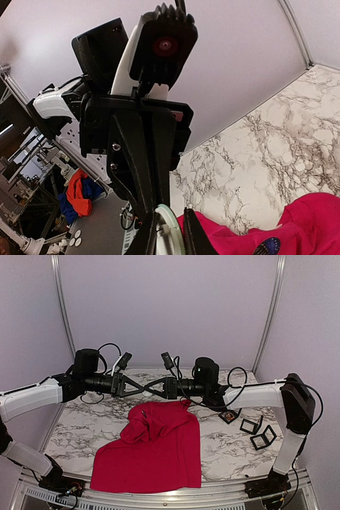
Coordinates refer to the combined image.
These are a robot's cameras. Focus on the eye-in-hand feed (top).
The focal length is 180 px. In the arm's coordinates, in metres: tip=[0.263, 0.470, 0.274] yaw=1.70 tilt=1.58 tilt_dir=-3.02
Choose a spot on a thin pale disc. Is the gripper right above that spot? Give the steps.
Thin pale disc: pixel (169, 228)
Spot straight below the gripper: (167, 219)
Offset right in the picture ≈ 0.004 m
Offset up in the picture ≈ -0.011 m
Picture right, in the arm's axes = (cos(yaw), sin(yaw)) = (cos(1.70), sin(1.70)) = (-0.129, 0.992)
Picture up, in the arm's axes = (-sin(yaw), cos(yaw)) = (-0.992, -0.129)
Move = offset right × picture right + offset up × picture up = 0.004 × (-0.129, 0.992) + (-0.011) × (-0.992, -0.129) = (0.010, 0.005) m
Goal = tip + move = (0.263, 0.470) + (0.010, 0.005) = (0.273, 0.475) m
Length of the move = √(0.010² + 0.005²) = 0.011 m
Lined up (within 0.02 m)? 0.011 < 0.02, so yes
